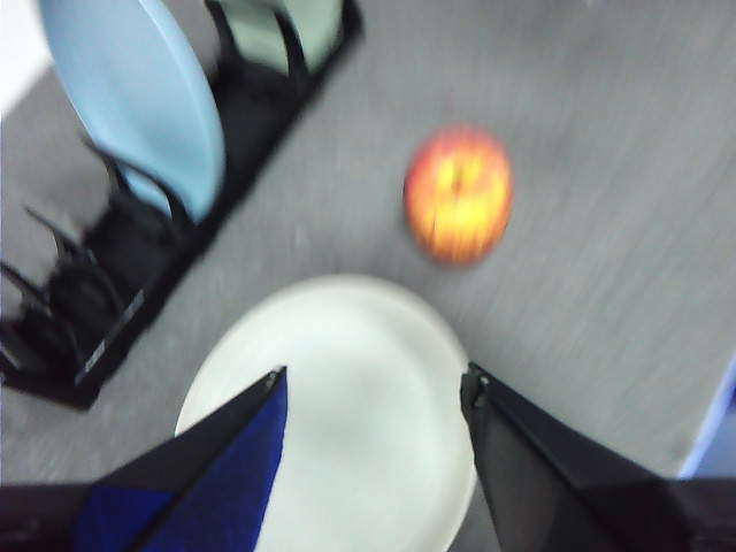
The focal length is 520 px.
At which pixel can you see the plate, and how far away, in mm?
(346, 401), 345 mm

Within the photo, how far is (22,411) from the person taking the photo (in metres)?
0.448

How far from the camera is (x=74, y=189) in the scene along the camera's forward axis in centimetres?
53.8

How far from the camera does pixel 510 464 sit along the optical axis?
0.101 metres

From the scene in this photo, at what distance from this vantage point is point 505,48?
0.415m

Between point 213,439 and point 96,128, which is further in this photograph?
point 96,128

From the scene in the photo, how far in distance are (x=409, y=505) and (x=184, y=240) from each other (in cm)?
26.6

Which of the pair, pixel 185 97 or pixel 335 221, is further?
pixel 335 221

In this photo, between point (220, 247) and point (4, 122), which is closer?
point (220, 247)

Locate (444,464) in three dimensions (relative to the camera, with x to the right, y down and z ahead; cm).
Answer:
(3.9, 10.9, 30.4)

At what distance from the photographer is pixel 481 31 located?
1.407 feet

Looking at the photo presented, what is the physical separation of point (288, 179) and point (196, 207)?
0.078 meters

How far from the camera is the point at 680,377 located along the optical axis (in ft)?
0.957

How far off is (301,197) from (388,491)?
0.773 ft

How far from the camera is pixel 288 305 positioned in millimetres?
364

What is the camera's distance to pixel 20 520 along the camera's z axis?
0.053m

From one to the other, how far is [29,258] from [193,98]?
1.005 ft

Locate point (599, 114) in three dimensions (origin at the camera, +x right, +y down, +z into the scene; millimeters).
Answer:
(156, -114, 367)
